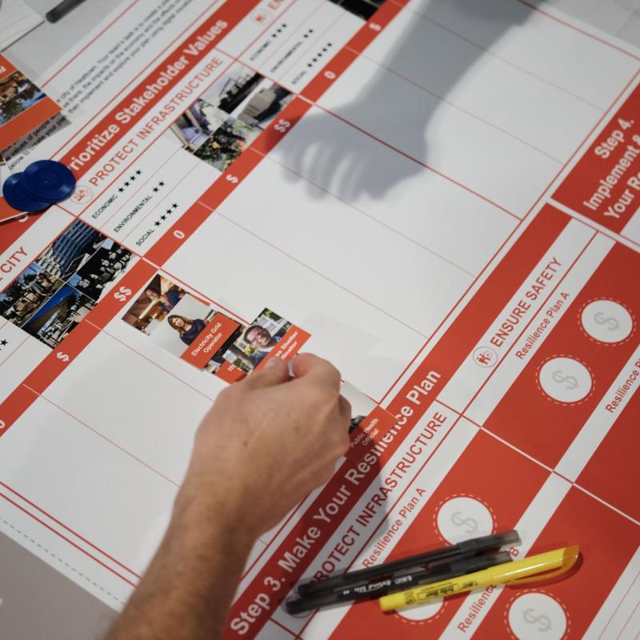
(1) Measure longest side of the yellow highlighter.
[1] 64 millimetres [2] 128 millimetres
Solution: 2
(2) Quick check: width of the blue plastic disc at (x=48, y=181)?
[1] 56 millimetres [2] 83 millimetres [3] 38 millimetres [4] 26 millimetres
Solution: 3
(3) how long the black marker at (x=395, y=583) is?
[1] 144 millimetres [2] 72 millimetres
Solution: 1
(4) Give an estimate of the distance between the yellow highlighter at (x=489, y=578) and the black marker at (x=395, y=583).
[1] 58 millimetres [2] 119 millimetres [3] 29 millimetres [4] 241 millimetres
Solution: 1
